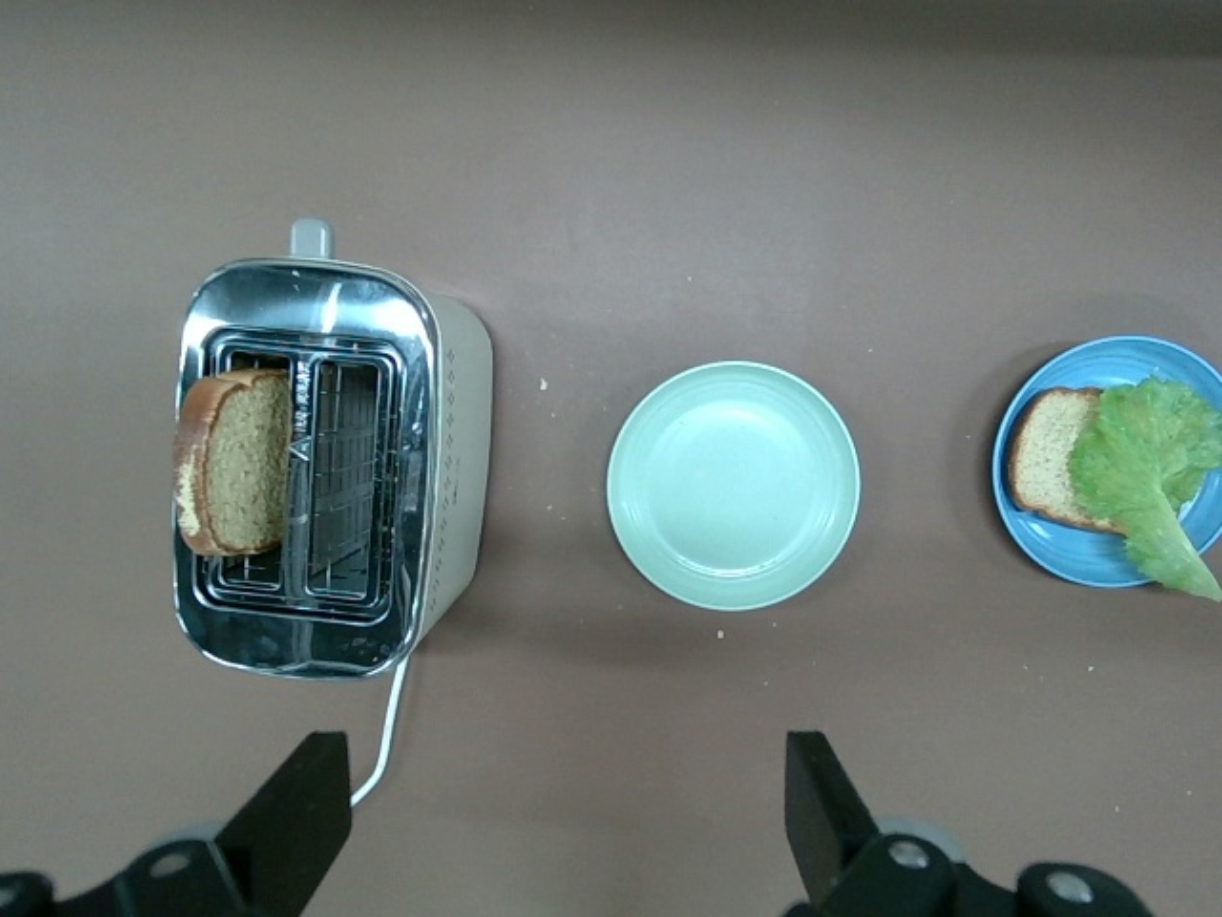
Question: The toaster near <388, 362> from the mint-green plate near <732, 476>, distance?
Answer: 11.6 in

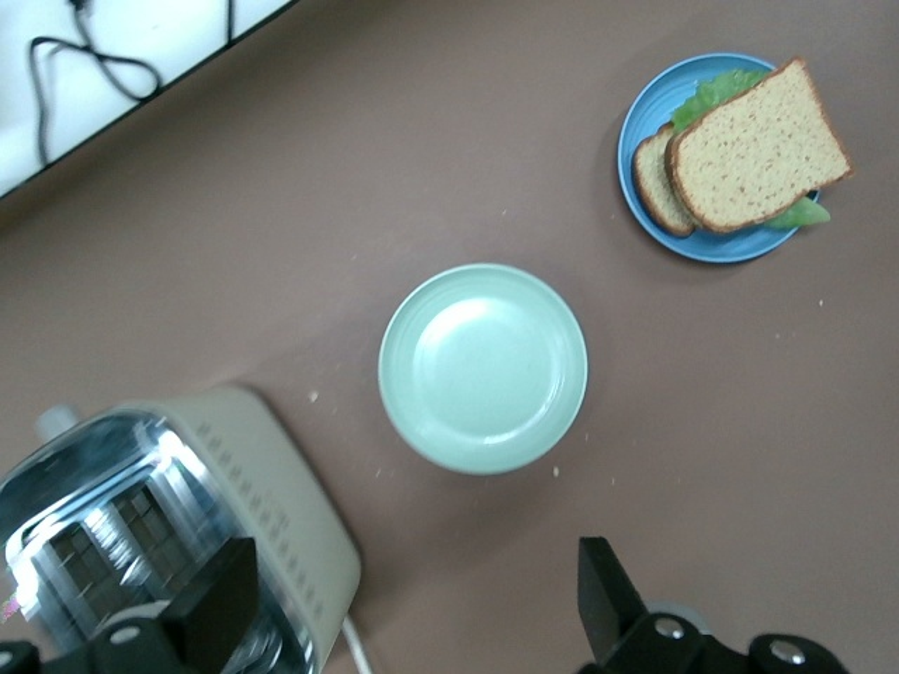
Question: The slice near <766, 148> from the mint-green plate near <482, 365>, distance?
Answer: 12.6 in

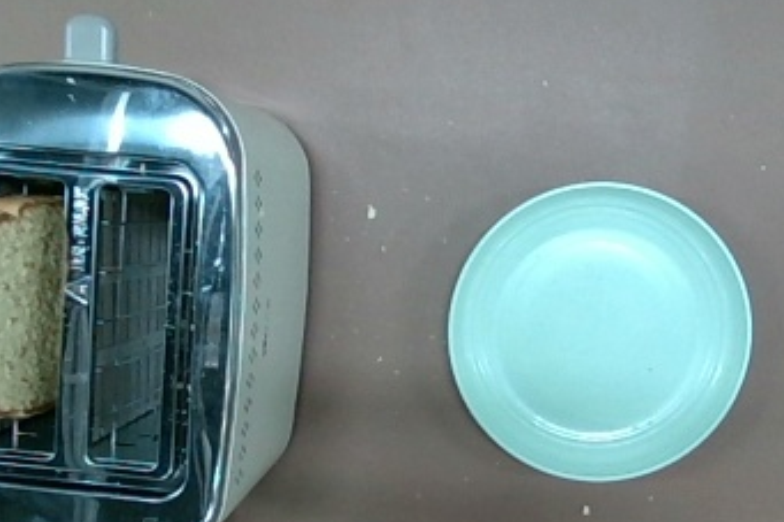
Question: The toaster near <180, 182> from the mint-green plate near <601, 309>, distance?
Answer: 11.6 in

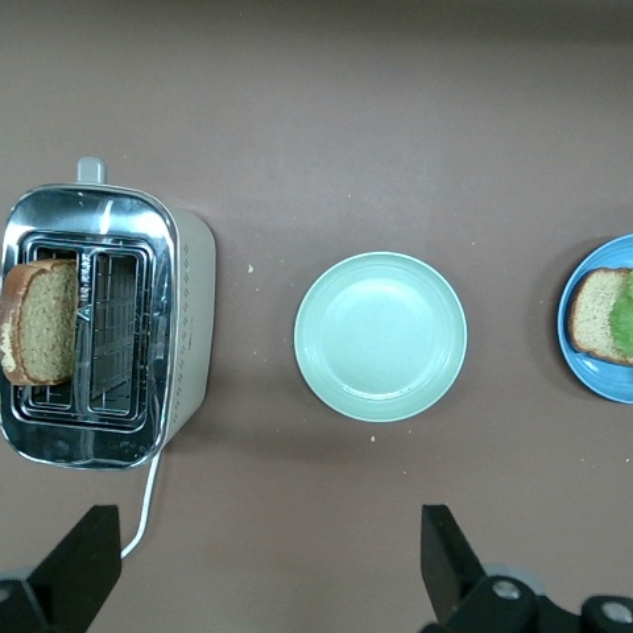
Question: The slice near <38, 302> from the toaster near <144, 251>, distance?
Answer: 3.7 in

